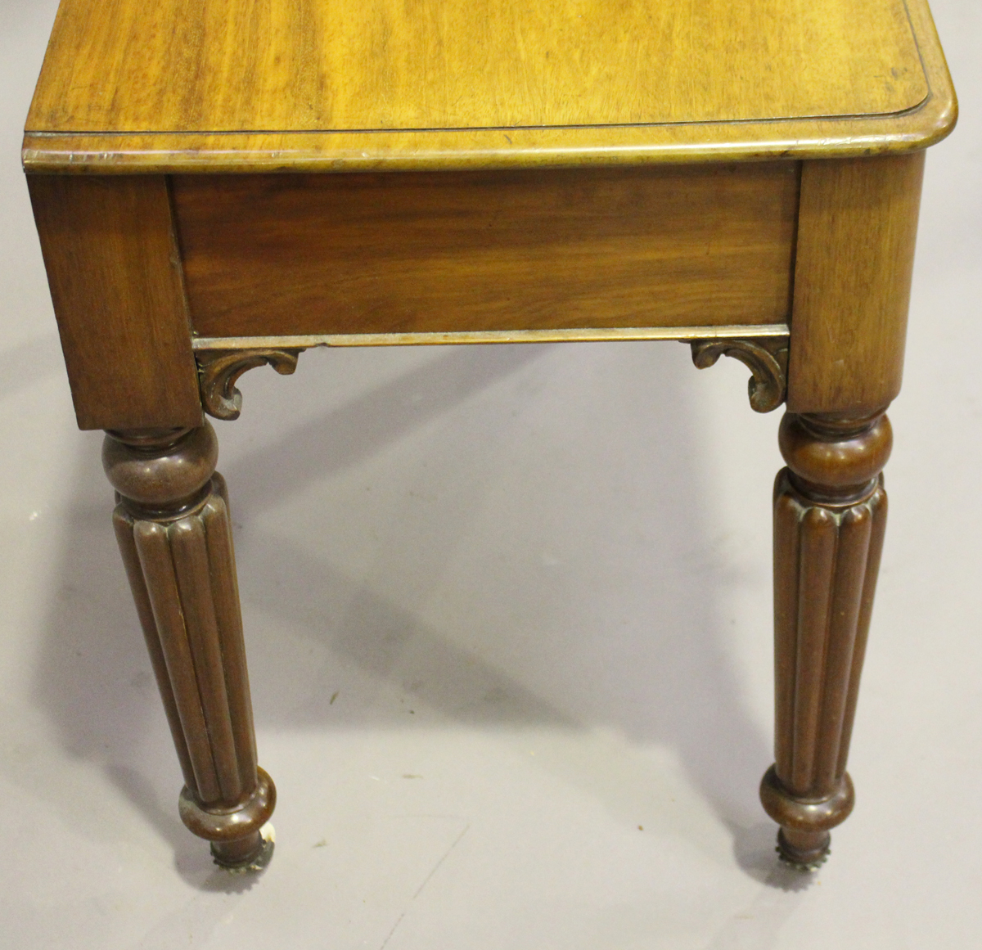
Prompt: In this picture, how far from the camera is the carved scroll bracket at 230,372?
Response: around 1.69 meters

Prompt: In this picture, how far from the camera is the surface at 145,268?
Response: around 1.62 meters

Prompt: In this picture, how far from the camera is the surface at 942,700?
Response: around 2.19 meters

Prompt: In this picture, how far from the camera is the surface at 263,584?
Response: around 2.36 meters

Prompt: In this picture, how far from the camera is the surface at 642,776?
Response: around 2.13 meters

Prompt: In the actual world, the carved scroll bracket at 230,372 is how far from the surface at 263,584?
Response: around 0.70 meters

